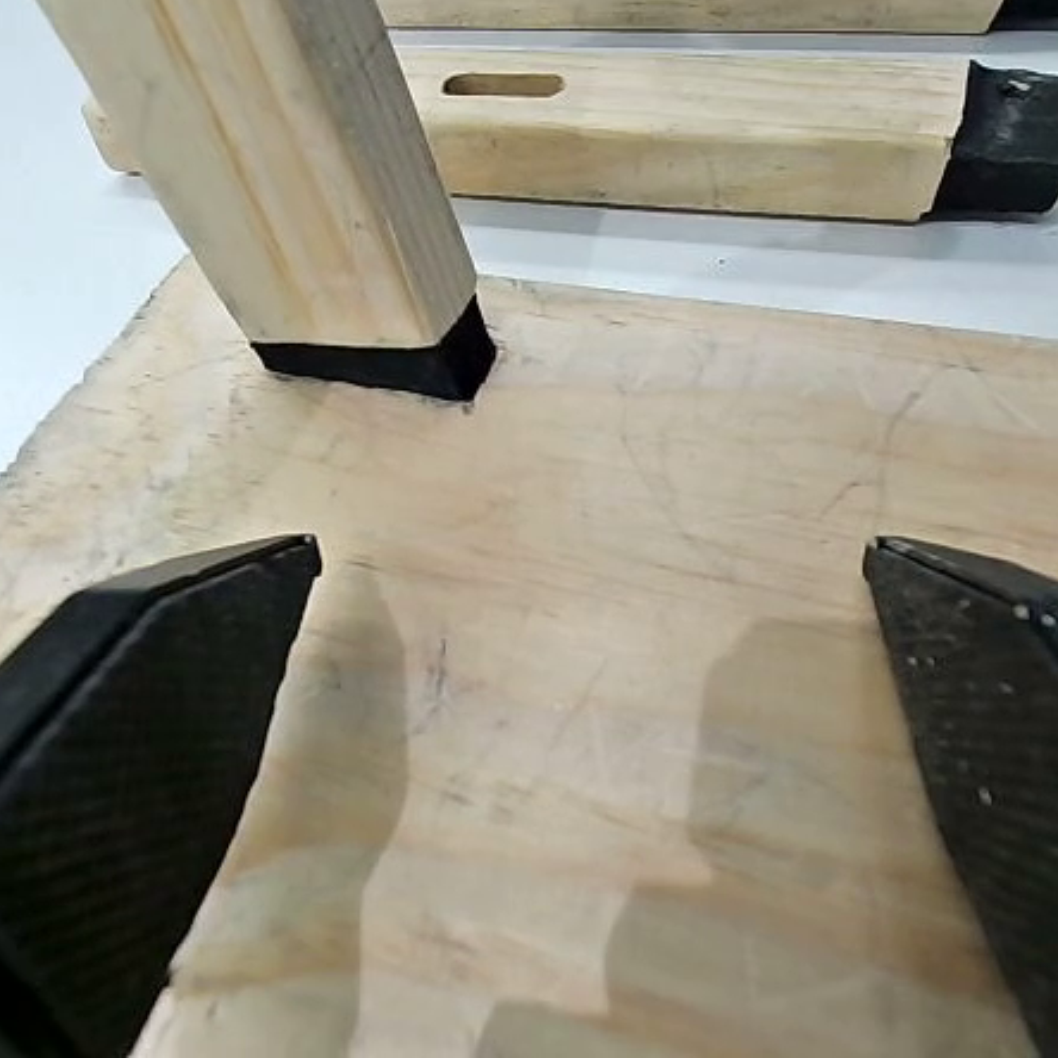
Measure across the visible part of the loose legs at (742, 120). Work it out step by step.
True size ≈ 3.4 cm
Edges: (740, 213), (745, 53)
Apparent size = sqrt((745 - 740)^2 + (213 - 53)^2) = 160 px
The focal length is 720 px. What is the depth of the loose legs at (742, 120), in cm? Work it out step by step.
Depth = focal length * true size / apparent size = 720 * 3.4 / 160 = 15.3 cm
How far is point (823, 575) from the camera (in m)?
0.103
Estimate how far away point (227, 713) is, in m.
0.078
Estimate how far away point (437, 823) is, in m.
0.090
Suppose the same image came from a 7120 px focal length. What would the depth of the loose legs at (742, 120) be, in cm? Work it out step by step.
Depth = focal length * true size / apparent size = 7120 * 3.4 / 160 = 151.3 cm
